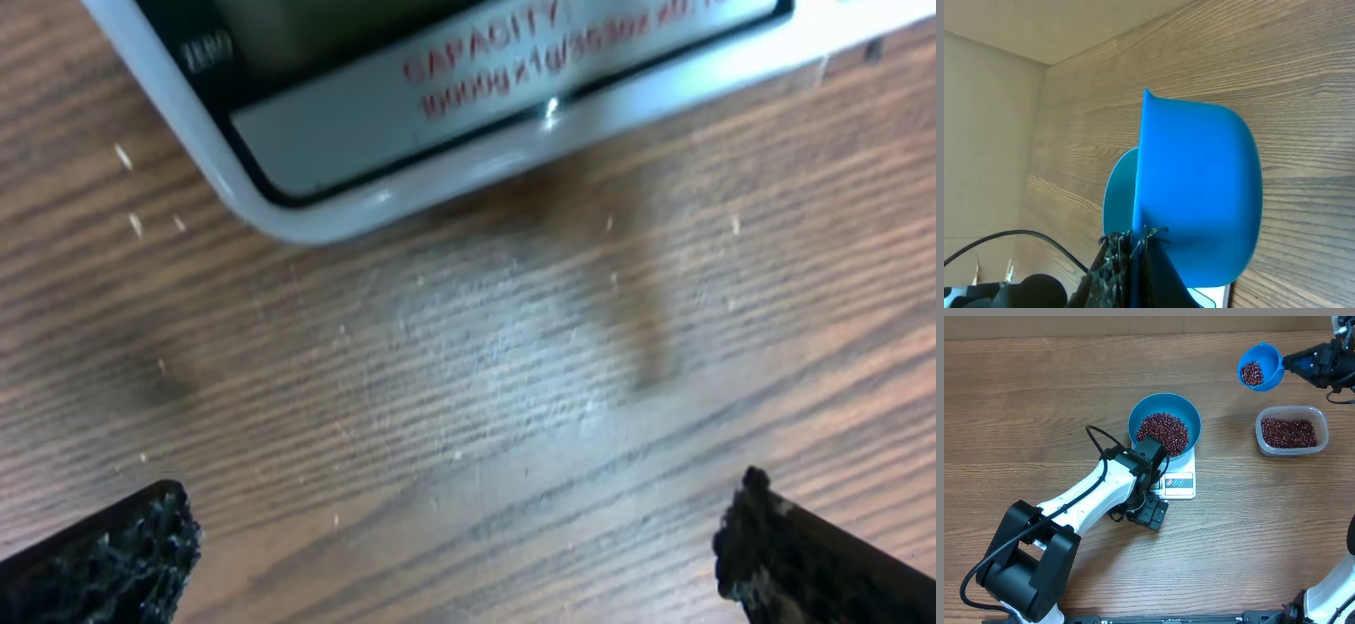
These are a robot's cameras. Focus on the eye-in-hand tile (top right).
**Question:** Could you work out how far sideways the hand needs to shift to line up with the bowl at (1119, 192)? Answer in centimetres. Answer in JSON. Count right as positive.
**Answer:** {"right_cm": -3.1}

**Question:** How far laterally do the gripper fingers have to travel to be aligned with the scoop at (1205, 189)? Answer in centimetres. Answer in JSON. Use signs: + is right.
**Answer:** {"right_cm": 2.1}

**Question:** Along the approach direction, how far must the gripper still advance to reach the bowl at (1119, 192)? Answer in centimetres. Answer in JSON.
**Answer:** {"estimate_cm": 29.4}

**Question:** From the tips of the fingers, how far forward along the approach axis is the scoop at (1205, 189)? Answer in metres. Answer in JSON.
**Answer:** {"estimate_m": 0.011}

